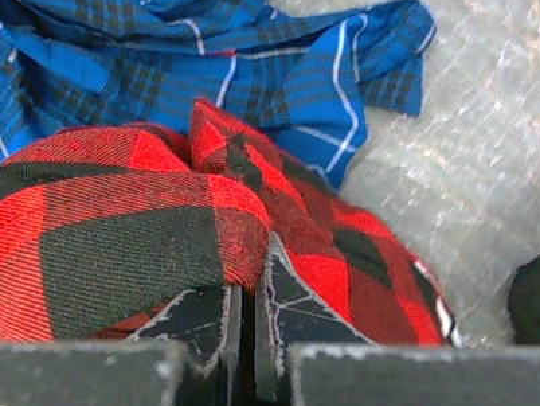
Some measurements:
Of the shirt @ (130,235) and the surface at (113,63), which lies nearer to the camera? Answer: shirt @ (130,235)
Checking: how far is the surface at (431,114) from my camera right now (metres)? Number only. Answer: 0.418
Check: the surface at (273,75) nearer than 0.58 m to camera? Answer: Yes
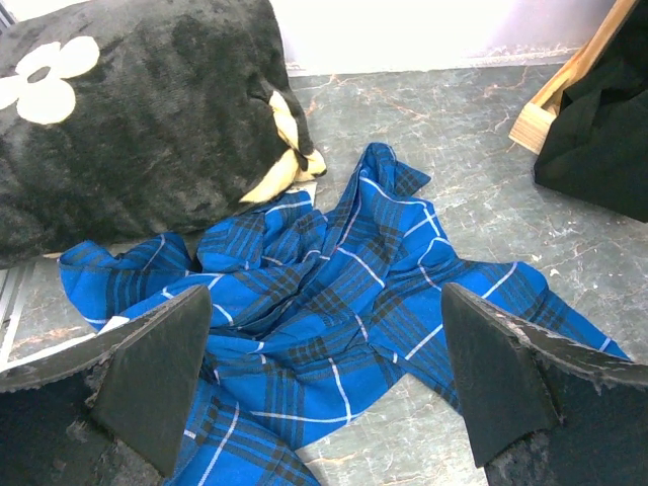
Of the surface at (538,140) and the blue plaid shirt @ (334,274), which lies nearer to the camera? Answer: blue plaid shirt @ (334,274)
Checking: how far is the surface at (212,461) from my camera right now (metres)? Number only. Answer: 0.310
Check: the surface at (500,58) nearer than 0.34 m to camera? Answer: No
